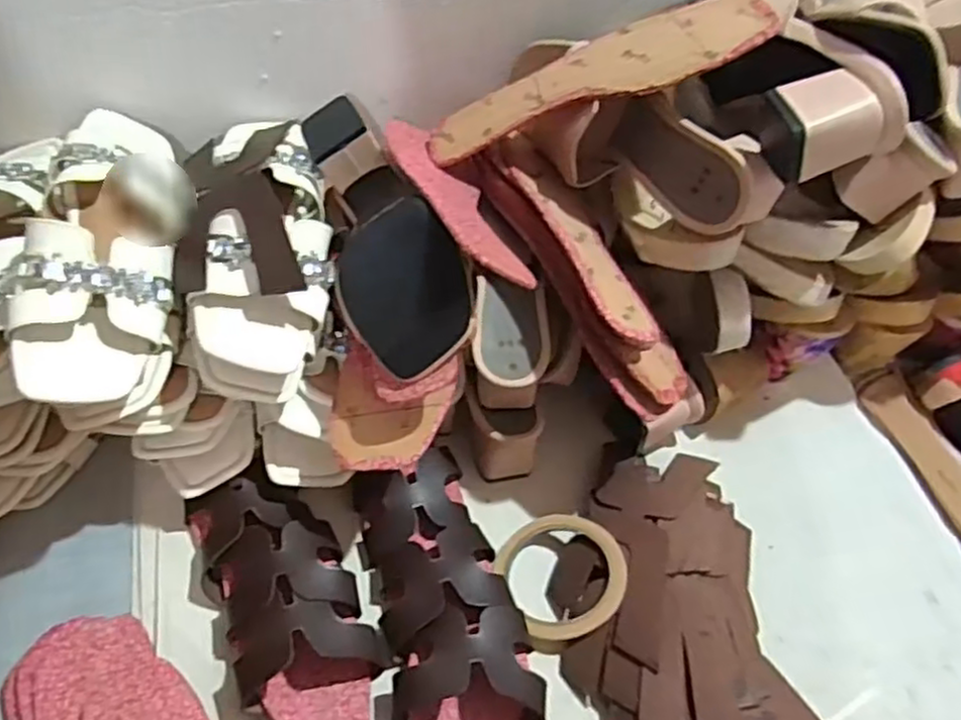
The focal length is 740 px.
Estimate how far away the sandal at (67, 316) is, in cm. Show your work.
Endpoints: (113, 111), (74, 406)
Real size ≈ 20.3 cm
Size in the image = √((113 - 74)² + (406 - 111)²) = 298 px
Distance from the camera = focal length × real size / size in the image = 740 × 20.3 / 298 = 50.4 cm
